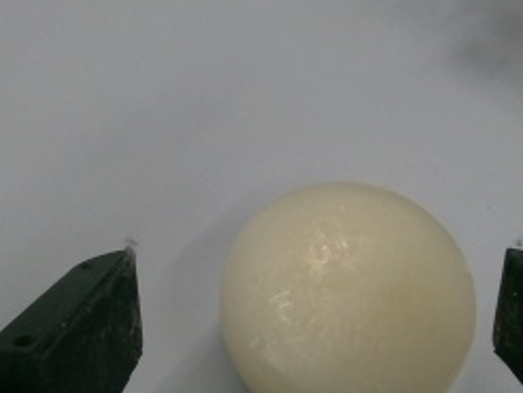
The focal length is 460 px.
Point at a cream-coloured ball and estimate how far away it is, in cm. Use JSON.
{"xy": [349, 304], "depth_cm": 11.2}
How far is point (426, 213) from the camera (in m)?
0.12
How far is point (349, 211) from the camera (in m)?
0.12
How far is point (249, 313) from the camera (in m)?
0.11
